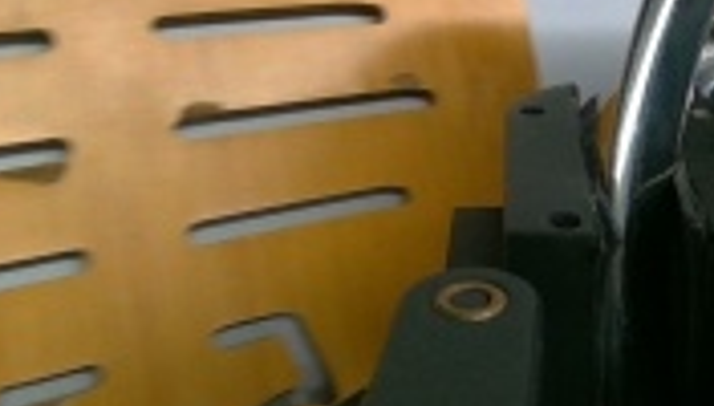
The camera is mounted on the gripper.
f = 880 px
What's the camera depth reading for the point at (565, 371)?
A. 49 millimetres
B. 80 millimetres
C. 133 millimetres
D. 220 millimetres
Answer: B
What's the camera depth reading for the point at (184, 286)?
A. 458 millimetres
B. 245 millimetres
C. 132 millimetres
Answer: C
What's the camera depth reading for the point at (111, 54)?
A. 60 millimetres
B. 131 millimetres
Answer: B
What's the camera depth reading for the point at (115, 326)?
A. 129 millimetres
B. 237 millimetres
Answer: A
